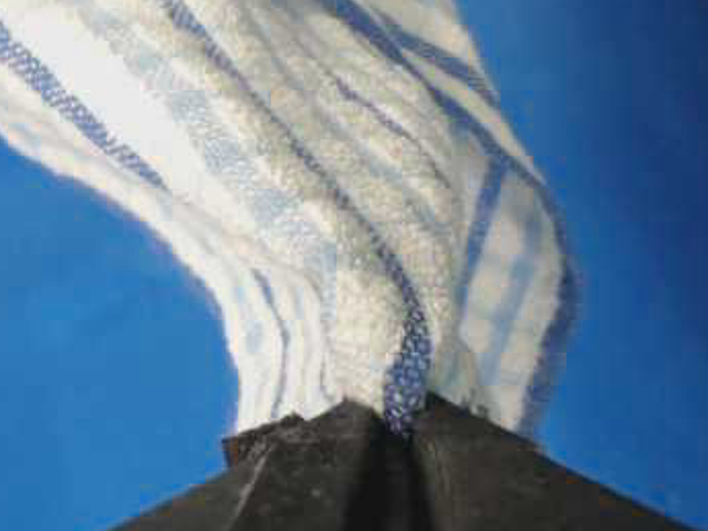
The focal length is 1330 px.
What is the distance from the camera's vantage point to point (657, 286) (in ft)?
1.79

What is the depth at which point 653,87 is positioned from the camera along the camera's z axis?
1.945ft

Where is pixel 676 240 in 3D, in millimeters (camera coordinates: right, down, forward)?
(135, -10, 558)

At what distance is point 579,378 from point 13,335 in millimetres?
221

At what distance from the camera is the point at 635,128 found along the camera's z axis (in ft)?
1.92

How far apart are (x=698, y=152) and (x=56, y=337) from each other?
0.28m

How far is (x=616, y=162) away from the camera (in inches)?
22.73

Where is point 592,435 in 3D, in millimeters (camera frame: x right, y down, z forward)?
(92, 65, 508)

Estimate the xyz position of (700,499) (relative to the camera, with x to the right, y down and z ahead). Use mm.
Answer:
(131, 88, 495)

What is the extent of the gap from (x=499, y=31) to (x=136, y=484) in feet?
0.81

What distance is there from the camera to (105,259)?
0.54 metres

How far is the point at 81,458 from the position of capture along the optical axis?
19.45 inches

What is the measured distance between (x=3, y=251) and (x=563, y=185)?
232mm

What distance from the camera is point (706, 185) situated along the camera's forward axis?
1.879 feet

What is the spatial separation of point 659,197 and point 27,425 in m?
0.28

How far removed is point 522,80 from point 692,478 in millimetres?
192

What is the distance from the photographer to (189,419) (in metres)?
0.50

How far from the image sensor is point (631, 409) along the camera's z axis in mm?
515
